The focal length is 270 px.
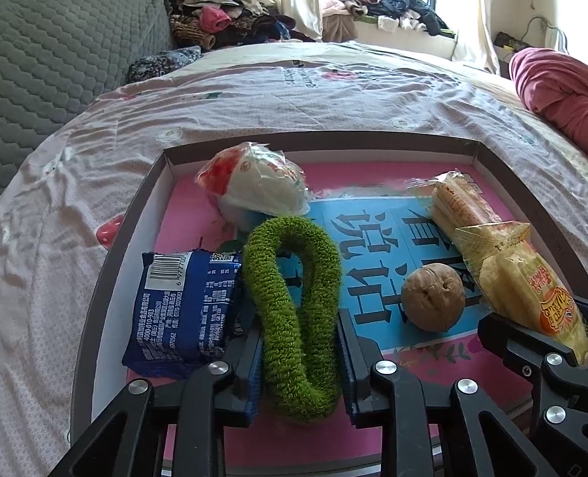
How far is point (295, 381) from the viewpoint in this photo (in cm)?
8.6

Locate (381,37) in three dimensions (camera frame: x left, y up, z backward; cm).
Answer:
(-79.0, 189.8, -191.4)

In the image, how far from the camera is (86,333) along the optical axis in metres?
0.099

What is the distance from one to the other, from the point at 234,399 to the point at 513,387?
0.467 ft

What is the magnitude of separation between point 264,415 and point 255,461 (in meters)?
0.023

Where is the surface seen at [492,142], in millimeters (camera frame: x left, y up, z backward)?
(-249, 125, -259)

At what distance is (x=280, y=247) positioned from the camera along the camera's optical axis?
0.415ft

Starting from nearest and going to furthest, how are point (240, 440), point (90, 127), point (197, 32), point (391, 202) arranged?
point (240, 440)
point (391, 202)
point (90, 127)
point (197, 32)

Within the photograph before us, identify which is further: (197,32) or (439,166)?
(197,32)

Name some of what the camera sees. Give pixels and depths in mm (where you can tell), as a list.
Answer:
- green hair tie (296, 310)
- tray (103, 279): 122 mm

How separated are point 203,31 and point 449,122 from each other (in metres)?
1.429

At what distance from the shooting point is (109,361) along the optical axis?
0.105 metres

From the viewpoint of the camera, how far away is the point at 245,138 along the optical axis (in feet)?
0.699

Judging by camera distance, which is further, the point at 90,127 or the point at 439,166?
the point at 90,127

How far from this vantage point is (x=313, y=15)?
1626 millimetres

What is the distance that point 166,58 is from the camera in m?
0.745

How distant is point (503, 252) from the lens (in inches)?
3.91

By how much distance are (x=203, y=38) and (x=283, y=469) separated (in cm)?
161.8
